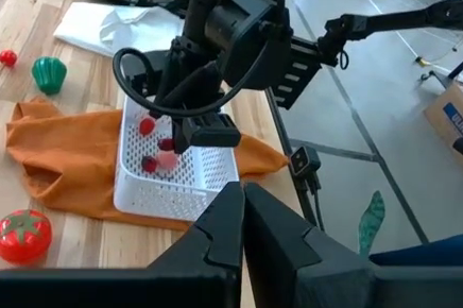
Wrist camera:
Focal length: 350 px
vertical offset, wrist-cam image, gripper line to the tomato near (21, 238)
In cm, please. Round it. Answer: Go 15 centimeters down.
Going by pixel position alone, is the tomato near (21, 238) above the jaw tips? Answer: No.
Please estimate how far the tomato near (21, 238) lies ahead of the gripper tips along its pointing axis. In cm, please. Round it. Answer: 19 centimeters.
